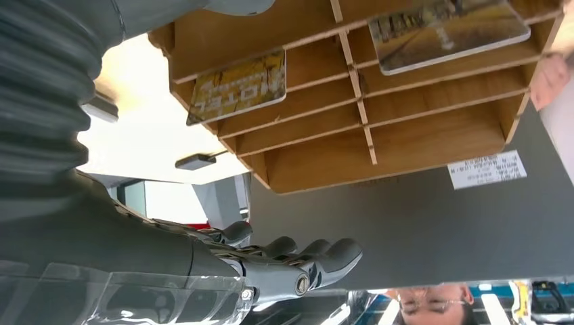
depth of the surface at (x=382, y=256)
Seen from the camera, the surface at (x=382, y=256) lies at a depth of 33.1 centimeters.
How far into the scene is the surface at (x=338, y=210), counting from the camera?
From where the picture was taken, the surface at (x=338, y=210) is about 37.5 centimeters away.
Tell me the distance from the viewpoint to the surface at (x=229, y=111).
Measured from the camera, the surface at (x=229, y=111) is 14.7 centimeters away.
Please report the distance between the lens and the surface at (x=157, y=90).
The distance from the camera to the surface at (x=157, y=90) is 34.2 centimeters.
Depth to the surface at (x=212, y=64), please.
As far as I can tell, the surface at (x=212, y=64) is 16.9 centimeters from the camera.
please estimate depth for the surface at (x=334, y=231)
As far as I can tell, the surface at (x=334, y=231) is 36.7 centimeters from the camera.
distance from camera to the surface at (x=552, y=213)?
The depth of the surface at (x=552, y=213) is 28.2 centimeters.
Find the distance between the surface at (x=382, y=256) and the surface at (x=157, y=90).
From the surface at (x=382, y=256) to the surface at (x=157, y=90) it is 32.4 centimeters.
